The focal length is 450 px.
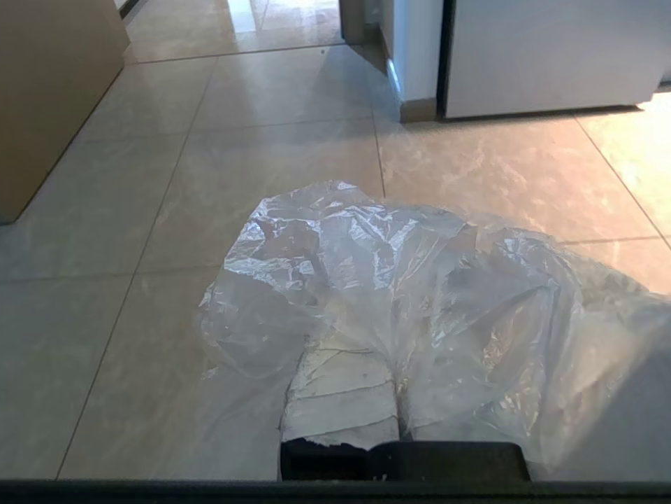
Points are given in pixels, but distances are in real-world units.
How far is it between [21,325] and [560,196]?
1.29 meters

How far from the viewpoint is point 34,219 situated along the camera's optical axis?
1242 millimetres

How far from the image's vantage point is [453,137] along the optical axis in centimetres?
135.6

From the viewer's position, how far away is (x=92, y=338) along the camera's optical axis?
0.95 m

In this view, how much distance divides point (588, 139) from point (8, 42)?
165.7 centimetres

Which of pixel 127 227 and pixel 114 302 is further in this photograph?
pixel 127 227

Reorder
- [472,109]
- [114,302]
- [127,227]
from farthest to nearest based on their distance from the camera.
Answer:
1. [472,109]
2. [127,227]
3. [114,302]

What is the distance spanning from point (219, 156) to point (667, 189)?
1.22 metres

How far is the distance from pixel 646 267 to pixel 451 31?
29.83 inches

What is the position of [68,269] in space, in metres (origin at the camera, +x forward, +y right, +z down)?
(1.093, -0.643, 0.043)

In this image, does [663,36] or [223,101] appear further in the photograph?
[223,101]

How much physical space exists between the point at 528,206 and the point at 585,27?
20.84 inches

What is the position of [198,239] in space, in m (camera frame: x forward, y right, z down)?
(1.133, -0.343, -0.032)

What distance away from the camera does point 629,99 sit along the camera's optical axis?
4.441 feet

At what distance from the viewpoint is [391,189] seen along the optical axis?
3.952ft

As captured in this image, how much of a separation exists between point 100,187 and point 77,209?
0.10 meters

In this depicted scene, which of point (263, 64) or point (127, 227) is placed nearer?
point (127, 227)

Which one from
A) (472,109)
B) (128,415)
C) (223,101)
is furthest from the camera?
(223,101)

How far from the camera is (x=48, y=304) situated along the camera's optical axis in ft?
3.35

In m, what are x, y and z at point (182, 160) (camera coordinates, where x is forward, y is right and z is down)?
(1.387, -0.469, -0.278)

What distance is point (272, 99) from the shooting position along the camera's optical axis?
5.292 ft

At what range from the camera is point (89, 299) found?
1021 millimetres

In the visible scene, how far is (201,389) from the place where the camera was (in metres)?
0.84
